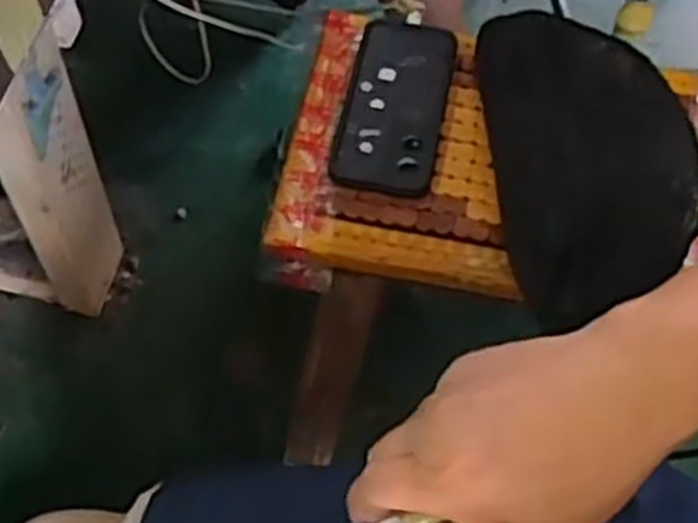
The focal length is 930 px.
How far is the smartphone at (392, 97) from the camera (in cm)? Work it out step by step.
Edges: (415, 24), (375, 193)
Physical size across the line of sight ≈ 14.2 cm
Size in pixels = √((415 − 375)² + (193 − 24)²) = 174 px
Depth = focal length × physical size ÷ size in pixels = 930 × 14.2 ÷ 174 = 75.9 cm
